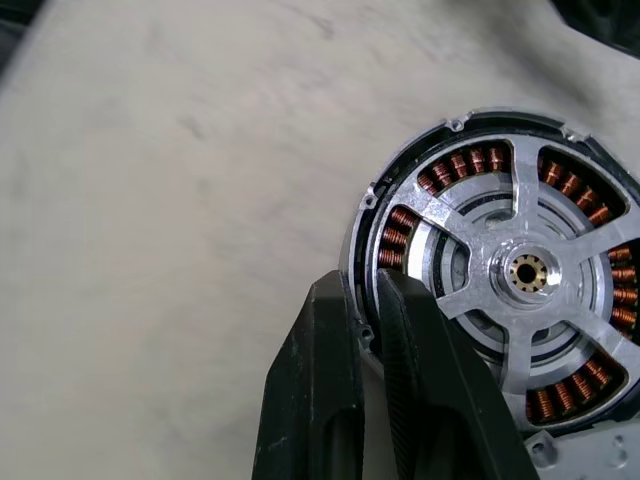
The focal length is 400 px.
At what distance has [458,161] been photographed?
11.6 centimetres

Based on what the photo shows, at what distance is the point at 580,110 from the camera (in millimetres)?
168

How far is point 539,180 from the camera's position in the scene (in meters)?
0.116

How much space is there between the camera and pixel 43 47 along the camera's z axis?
0.466ft

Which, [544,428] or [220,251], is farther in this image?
[220,251]

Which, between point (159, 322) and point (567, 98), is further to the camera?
point (567, 98)

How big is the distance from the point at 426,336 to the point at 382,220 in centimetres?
4.7

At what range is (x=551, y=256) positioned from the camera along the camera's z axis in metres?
0.106

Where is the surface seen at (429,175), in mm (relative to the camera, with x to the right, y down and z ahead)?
(34, -19, 117)

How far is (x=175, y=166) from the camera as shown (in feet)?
0.453

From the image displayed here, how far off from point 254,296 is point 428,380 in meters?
0.072

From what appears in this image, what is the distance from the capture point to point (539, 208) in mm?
113

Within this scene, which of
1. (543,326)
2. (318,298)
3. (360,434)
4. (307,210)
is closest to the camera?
(360,434)

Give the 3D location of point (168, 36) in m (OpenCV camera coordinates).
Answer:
(-0.058, -0.081, 0.156)

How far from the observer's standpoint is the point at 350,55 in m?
0.164

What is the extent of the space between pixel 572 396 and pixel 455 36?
0.486ft

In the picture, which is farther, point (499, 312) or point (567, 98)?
point (567, 98)

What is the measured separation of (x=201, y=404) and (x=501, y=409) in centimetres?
8.3

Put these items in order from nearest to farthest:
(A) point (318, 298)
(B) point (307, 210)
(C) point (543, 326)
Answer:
(A) point (318, 298)
(C) point (543, 326)
(B) point (307, 210)

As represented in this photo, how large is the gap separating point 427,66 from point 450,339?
13.6cm

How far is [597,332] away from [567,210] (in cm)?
3.5

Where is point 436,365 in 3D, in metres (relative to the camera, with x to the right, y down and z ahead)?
(0.020, 0.020, 0.064)

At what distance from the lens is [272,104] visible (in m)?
0.151
